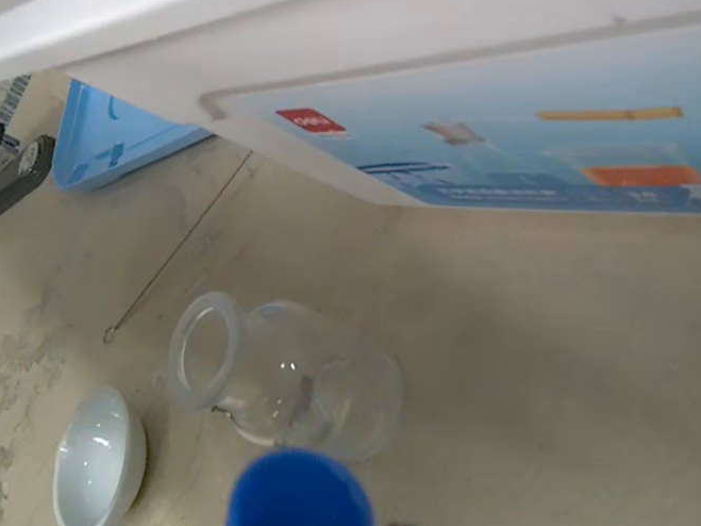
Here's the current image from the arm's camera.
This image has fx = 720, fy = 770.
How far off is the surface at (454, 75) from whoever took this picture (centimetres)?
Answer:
That's 14.6 cm.
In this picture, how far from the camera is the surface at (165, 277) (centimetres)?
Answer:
38.7 cm.
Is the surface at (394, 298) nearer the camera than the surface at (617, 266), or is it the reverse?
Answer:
The surface at (617, 266) sits closer.
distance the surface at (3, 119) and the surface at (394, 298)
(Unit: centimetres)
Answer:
About 56.5 cm.
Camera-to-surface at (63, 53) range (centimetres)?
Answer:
Roughly 14.2 cm from the viewpoint.
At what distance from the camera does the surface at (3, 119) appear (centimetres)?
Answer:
That's 68.6 cm.
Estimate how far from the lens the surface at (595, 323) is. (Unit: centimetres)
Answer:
Looks like 23.5 cm.
